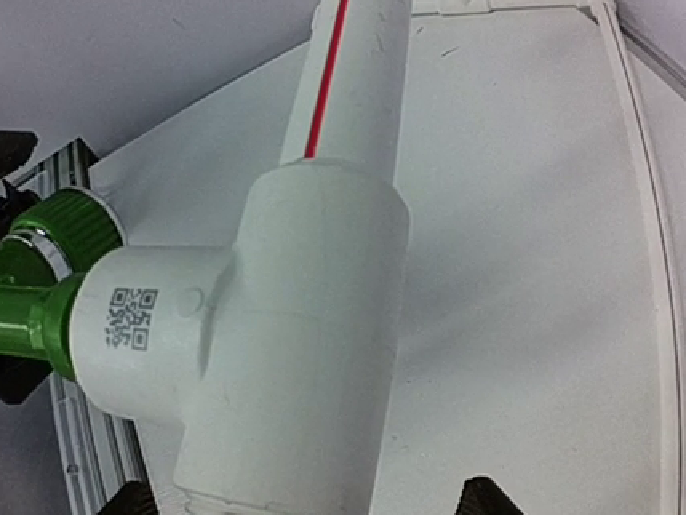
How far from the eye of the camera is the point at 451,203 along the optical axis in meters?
0.554

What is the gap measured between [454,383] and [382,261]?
0.400 metres

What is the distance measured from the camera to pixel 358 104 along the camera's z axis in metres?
0.112

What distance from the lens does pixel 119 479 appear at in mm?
497

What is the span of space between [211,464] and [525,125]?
569 mm

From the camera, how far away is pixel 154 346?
90 millimetres

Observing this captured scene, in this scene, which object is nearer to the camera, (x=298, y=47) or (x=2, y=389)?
(x=2, y=389)

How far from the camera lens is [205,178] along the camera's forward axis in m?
0.665

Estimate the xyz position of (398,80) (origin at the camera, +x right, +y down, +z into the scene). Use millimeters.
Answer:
(13, -41, 122)

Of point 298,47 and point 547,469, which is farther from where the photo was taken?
point 298,47

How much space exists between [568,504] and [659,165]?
34.5 cm

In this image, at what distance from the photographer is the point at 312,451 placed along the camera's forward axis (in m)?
0.080

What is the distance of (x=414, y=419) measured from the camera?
46.6 cm

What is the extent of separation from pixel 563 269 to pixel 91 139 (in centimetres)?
65.8

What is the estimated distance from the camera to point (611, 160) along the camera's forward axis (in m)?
0.524

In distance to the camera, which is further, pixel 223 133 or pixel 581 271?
pixel 223 133

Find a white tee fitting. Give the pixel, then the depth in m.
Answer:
(290, 307), 0.088 m

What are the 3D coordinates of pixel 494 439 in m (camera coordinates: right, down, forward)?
(0.129, 0.154, 0.439)
